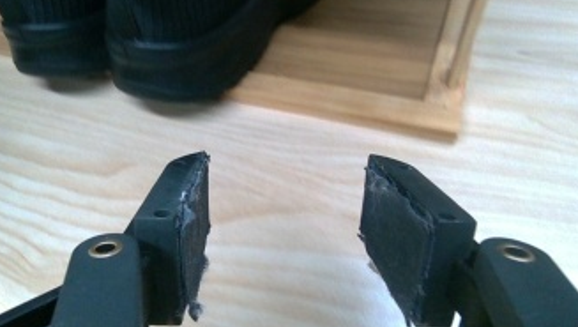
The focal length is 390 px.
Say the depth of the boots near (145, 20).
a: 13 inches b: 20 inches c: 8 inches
c: 8 inches
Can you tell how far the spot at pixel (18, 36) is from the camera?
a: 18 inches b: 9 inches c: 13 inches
b: 9 inches
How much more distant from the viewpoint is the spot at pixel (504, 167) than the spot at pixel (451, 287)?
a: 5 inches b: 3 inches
a: 5 inches
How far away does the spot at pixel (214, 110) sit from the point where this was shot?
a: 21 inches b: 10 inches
b: 10 inches
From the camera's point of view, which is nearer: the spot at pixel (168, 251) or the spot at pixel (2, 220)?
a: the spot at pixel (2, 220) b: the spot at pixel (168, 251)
b: the spot at pixel (168, 251)
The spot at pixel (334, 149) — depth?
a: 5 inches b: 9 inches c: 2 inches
b: 9 inches
